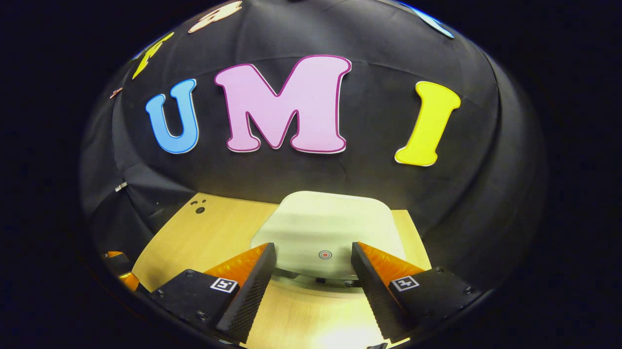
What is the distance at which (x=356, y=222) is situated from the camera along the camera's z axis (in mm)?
221

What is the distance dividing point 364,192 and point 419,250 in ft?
1.094

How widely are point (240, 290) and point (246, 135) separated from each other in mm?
424

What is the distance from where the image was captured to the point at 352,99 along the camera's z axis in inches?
12.60

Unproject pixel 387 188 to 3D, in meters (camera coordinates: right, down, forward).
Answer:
(0.260, 0.051, 0.493)

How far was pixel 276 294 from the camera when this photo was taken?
0.970 ft

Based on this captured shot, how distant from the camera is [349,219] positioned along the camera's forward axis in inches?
9.08

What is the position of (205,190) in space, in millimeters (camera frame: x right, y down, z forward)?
(-542, 90, 674)

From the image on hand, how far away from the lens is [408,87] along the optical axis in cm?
27.1

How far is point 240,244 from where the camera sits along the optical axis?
463 millimetres

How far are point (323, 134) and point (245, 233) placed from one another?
1.538 feet

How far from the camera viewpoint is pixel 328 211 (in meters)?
0.253

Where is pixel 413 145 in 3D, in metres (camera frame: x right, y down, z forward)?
(0.288, -0.095, 0.369)

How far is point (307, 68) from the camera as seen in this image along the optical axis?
27.9 cm

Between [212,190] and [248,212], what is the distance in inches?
9.06

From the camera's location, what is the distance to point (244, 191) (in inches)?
24.40

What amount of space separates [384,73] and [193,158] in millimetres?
684

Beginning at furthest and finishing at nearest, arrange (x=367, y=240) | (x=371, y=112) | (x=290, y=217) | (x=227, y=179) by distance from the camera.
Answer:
(x=227, y=179), (x=371, y=112), (x=290, y=217), (x=367, y=240)

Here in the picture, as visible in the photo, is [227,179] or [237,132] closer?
[237,132]

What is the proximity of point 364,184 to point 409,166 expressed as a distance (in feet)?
0.525

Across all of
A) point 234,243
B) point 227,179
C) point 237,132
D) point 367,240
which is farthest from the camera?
point 227,179

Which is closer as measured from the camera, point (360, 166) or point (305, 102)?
point (305, 102)

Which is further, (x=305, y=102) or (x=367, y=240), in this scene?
(x=305, y=102)
